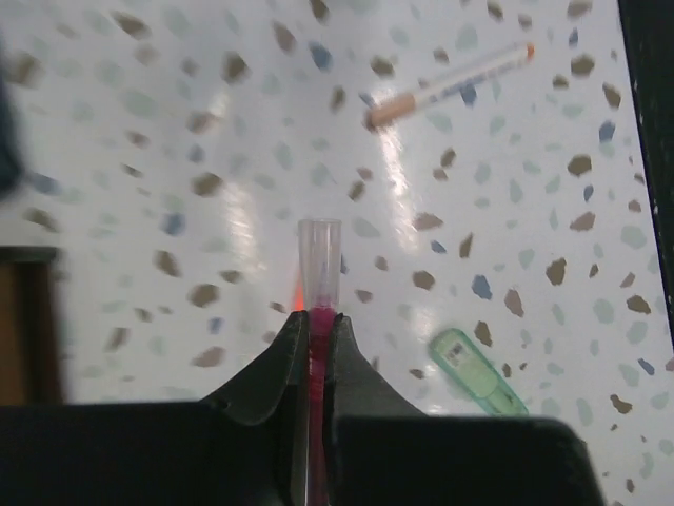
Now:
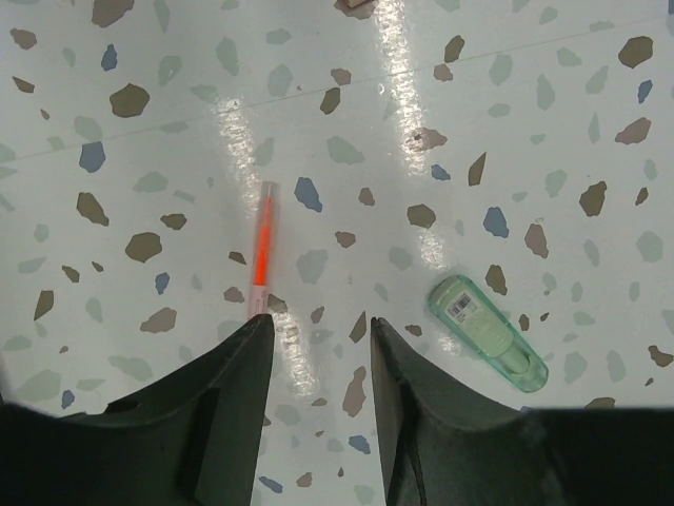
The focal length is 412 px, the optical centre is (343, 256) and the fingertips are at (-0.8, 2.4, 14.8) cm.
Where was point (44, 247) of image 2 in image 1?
[125, 292]
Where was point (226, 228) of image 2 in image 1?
[271, 283]
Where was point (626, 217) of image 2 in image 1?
[582, 287]
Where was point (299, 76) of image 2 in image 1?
[334, 173]
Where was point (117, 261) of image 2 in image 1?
[181, 306]
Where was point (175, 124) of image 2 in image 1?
[239, 203]
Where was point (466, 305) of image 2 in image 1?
[459, 352]
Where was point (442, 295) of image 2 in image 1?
[440, 344]
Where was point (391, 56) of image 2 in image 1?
[402, 160]
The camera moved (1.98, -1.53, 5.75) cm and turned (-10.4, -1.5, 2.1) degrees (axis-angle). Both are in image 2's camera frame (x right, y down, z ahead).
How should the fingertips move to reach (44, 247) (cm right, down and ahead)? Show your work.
Same point in image 1: (125, 292)
Lens distortion: small
Without the rotation = (125, 292) rotated by (10.4, 1.5, -2.1) degrees = (139, 225)
Disparity in x = 139 - 44 = 95 px
Pixels from centre = 139 - 343 = -204 px
Depth = (focal length × move right - pixels from centre × move ahead) / disparity = (412 × 1.98 - (-204) × 5.75) / 95 = (815.76 - (-1173)) / 95 = 1988.76 / 95 = 20.9 cm
Right of the camera ≈ -15.4 cm
Down from the camera ≈ -0.5 cm
Offset = (right, down, depth) - fingertips = (-15.4, -0.5, 20.9) - (-0.8, 2.4, 14.8) = (-14.6, -2.9, 6.1) cm
If I closed now, would that point be between the fingertips? no
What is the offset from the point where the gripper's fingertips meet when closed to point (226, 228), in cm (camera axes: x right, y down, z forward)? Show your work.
Same point in image 1: (271, 283)
Lens distortion: small
Without the rotation = (271, 283) rotated by (10.4, 1.5, -2.1) degrees = (281, 210)
Disparity in x = 281 - 226 = 55 px
Pixels from centre = 281 - 343 = -62 px
Depth = (focal length × move right - pixels from centre × move ahead) / disparity = (412 × 1.98 - (-62) × 5.75) / 55 = (815.76 - (-356.5)) / 55 = 1172.26 / 55 = 21.3 cm
Right of the camera = (x - centre x) × depth / focal length = (226 - 343) × 21.3 / 412 = -6.0 cm
Down from the camera = (y - centre y) × depth / focal length = (228 - 256) × 21.3 / 412 = -1.4 cm
Offset = (right, down, depth) - fingertips = (-6.0, -1.4, 21.3) - (-0.8, 2.4, 14.8) = (-5.2, -3.8, 6.5) cm
If I closed now, would that point be between the fingertips? no
